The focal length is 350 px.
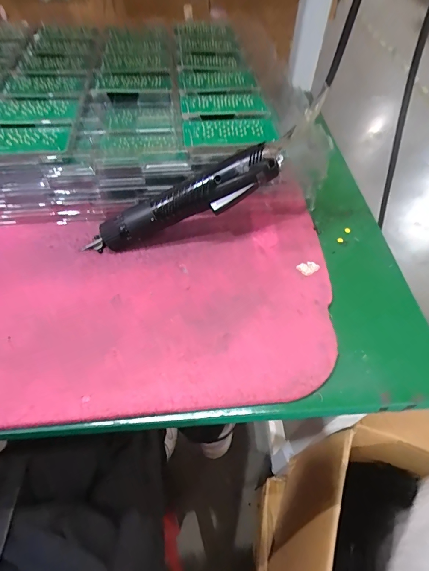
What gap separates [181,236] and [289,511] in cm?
52.0

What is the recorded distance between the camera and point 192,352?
12.64 inches

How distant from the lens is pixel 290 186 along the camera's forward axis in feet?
1.40

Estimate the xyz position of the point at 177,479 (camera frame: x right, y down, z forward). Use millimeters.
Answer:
(-102, 537, 958)

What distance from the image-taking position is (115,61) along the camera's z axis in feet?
1.59

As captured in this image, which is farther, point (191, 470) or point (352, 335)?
point (191, 470)

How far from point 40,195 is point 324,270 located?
323 millimetres

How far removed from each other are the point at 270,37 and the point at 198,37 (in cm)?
76.9

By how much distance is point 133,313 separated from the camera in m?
0.35

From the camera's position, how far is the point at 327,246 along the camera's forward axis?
1.293 ft

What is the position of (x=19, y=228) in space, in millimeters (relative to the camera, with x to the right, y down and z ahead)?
(-229, -66, 405)

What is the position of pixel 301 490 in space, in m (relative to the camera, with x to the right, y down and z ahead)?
(0.147, 0.346, 0.583)

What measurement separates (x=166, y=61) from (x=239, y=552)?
3.508 feet

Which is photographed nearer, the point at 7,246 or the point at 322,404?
the point at 322,404

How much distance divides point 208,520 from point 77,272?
866mm

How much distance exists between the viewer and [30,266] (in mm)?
378

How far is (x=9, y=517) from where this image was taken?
372mm

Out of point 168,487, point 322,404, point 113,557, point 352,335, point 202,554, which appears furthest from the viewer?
point 168,487

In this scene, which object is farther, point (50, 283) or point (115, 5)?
point (115, 5)

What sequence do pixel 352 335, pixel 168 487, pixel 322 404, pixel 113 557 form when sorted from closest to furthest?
pixel 322 404
pixel 352 335
pixel 113 557
pixel 168 487

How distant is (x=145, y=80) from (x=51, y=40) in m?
0.18

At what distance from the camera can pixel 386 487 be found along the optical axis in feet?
1.93

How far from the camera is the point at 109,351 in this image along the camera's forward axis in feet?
1.06
